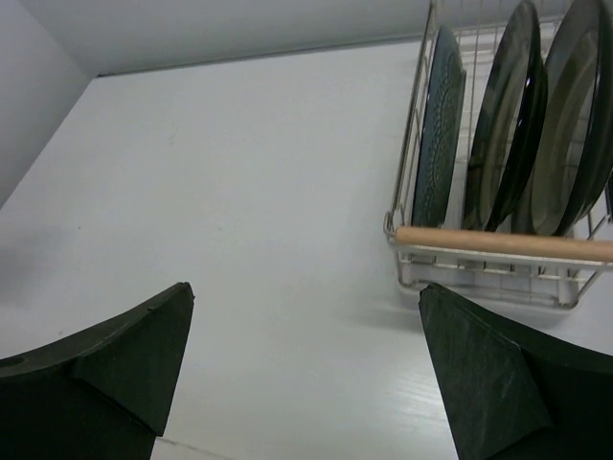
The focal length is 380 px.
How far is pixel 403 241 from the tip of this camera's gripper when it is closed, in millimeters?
152

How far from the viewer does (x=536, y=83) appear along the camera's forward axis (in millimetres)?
243

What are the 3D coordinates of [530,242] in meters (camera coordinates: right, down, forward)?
(0.145, 0.005, 0.251)

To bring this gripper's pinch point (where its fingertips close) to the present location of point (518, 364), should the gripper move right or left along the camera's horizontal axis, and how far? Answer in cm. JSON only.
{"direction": "right", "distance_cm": 4.6}

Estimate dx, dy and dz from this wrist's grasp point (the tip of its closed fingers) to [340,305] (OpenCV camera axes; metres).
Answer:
(0.036, 0.064, 0.311)

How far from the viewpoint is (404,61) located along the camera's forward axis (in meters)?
0.655

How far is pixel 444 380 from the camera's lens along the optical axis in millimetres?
123

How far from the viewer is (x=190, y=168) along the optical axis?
66.0cm

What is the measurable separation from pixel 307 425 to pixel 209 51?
828 mm

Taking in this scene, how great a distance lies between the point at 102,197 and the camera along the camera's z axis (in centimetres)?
68.3

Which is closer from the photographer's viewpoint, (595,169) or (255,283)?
(595,169)

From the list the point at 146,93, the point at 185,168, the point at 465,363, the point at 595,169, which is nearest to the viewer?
the point at 465,363

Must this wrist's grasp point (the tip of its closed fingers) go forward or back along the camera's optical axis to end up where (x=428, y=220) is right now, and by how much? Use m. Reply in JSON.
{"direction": "forward", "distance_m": 0.157}

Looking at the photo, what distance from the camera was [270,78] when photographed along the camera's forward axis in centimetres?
73.4

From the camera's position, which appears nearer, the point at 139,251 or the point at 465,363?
the point at 465,363

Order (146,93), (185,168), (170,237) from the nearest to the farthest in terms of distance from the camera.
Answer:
(170,237), (185,168), (146,93)

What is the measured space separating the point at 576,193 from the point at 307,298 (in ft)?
1.028

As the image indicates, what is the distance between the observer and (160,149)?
2.332 ft

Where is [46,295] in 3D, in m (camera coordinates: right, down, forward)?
(-0.430, 0.098, 0.600)

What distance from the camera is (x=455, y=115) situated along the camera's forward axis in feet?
1.026

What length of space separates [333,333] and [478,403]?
355mm

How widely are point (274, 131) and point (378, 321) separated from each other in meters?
0.379

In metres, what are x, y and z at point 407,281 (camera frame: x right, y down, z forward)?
(0.109, 0.054, 0.437)

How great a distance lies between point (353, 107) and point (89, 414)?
616 millimetres

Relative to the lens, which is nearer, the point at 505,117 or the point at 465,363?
the point at 465,363

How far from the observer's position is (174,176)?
0.659 meters

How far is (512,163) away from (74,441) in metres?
0.271
